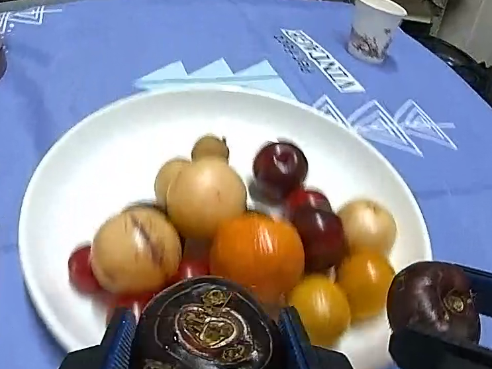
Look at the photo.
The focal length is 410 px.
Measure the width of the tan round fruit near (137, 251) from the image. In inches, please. 1.7 in
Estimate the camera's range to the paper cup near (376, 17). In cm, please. 44.6 cm
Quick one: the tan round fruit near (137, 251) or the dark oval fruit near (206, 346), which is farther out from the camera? the tan round fruit
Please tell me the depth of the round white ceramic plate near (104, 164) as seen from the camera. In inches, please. 11.3 in
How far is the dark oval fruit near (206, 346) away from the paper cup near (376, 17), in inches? 19.5 in
